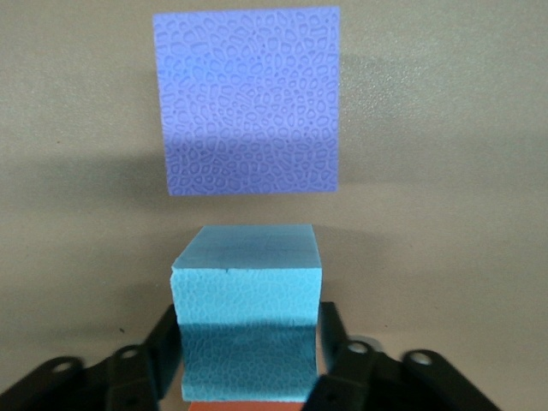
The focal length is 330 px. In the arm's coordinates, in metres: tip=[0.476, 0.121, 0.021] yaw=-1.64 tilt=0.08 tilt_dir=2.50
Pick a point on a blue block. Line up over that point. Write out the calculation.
Blue block: pixel (247, 321)
Spot straight below the gripper: (254, 327)
Gap right in the picture ≈ 0.000 m
Gap up in the picture ≈ 0.022 m
Picture right, in the arm's axes = (cos(yaw), sin(yaw)) = (cos(-1.64), sin(-1.64)) = (-0.069, -0.998)
Picture up, in the arm's axes = (-sin(yaw), cos(yaw)) = (0.998, -0.069)
Move = gap right × picture right + gap up × picture up = 0.000 × (-0.069, -0.998) + 0.022 × (0.998, -0.069) = (0.022, -0.002) m
New position = tip + move = (0.476, 0.121) + (0.022, -0.002) = (0.498, 0.119) m
Length of the move = √(0.022² + (-0.002)²) = 0.022 m
Lined up already (within 0.02 m)? 0.022 ≥ 0.02, so no
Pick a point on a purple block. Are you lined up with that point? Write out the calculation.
Purple block: pixel (248, 101)
Spot straight below the gripper: (254, 327)
Gap right in the picture ≈ 0.005 m
Gap up in the picture ≈ 0.103 m
Picture right, in the arm's axes = (cos(yaw), sin(yaw)) = (cos(-1.64), sin(-1.64)) = (-0.069, -0.998)
Picture up, in the arm's axes = (-sin(yaw), cos(yaw)) = (0.998, -0.069)
Move = gap right × picture right + gap up × picture up = 0.005 × (-0.069, -0.998) + 0.103 × (0.998, -0.069) = (0.102, -0.012) m
New position = tip + move = (0.476, 0.121) + (0.102, -0.012) = (0.578, 0.109) m
Length of the move = √(0.102² + (-0.012)²) = 0.103 m
Lined up (within 0.02 m)? 0.103 ≥ 0.02, so no
